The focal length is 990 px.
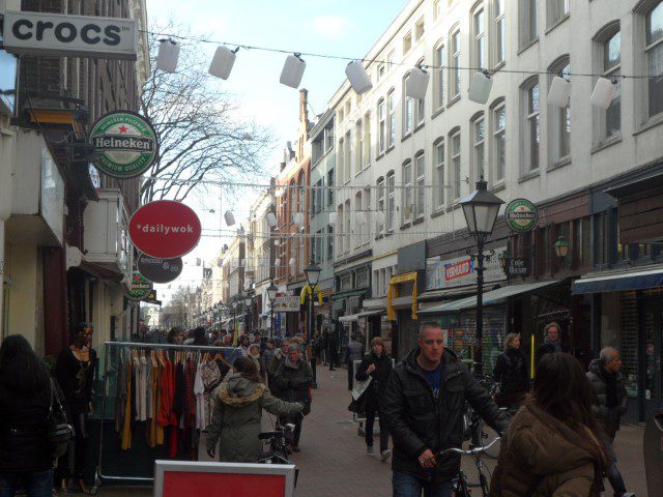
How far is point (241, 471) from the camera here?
4.65 m

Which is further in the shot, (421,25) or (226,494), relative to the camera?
(421,25)

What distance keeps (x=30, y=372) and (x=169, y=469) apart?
6.83 ft

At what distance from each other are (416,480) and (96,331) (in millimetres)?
18865

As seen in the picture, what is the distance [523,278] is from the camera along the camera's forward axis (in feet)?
79.1

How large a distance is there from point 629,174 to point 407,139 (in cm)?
1824

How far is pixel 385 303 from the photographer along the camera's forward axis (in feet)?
128

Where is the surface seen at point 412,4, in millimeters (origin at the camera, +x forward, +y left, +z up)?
(36094, -2954, 8861)

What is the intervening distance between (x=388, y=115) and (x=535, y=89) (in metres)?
16.0

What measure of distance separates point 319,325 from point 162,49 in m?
41.3

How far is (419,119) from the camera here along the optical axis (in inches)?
1385

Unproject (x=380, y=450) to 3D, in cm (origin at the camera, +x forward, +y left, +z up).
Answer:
(1405, -70, -286)

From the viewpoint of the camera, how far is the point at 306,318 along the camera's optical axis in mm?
53969

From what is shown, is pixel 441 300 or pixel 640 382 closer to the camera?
pixel 640 382

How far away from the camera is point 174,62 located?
47.5 ft

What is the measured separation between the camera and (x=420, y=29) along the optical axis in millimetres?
35750

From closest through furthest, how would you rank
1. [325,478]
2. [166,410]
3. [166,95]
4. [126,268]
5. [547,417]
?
1. [547,417]
2. [166,410]
3. [325,478]
4. [126,268]
5. [166,95]

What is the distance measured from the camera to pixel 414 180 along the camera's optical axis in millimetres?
35656

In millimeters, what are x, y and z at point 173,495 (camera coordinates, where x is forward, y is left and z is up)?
(4633, 736, -1152)

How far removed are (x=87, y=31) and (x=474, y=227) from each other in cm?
727

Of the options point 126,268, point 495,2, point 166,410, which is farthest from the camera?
point 495,2

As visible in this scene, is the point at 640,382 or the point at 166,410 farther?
the point at 640,382

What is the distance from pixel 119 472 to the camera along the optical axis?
10359 mm
